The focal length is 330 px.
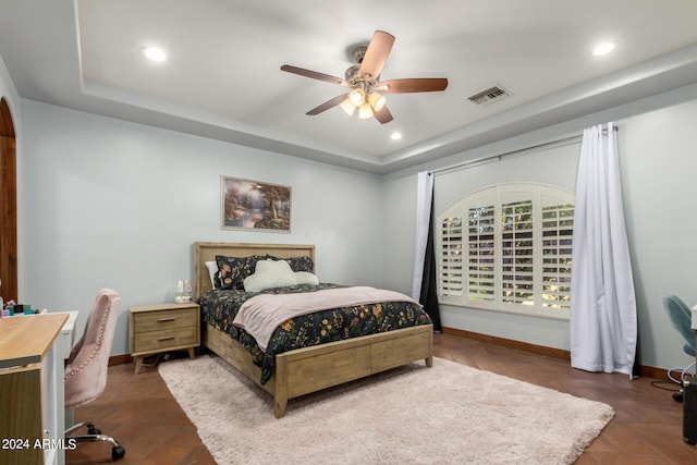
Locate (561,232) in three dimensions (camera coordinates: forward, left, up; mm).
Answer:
(3602, -2335, 0)

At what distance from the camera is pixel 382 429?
2.12 metres

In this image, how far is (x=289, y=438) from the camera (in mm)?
2016

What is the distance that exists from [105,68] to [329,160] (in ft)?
9.57

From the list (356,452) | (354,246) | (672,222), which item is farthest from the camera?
(354,246)

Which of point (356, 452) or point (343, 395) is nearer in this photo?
point (356, 452)

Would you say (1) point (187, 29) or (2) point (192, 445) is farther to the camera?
(1) point (187, 29)

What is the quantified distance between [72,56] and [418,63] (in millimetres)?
2625

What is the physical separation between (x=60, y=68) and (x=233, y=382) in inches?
114

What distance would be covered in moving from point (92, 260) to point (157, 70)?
2.01 metres

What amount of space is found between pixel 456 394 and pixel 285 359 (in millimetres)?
1410

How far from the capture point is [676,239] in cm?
292

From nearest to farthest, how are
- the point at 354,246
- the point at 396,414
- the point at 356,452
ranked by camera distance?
the point at 356,452, the point at 396,414, the point at 354,246

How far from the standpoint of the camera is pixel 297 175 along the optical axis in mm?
4902

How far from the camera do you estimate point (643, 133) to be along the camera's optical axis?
3.11 meters

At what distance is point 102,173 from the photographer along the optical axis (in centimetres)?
344

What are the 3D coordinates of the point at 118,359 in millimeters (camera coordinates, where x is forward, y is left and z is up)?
(3416, 2396, -1325)

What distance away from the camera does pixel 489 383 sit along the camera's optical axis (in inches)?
113

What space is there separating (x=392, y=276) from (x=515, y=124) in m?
3.02

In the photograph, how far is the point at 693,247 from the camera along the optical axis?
284 cm

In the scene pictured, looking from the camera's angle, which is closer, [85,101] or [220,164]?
[85,101]

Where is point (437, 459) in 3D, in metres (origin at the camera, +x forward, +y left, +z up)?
(1.82, -0.49, -1.25)

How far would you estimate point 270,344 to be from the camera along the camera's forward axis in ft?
7.58
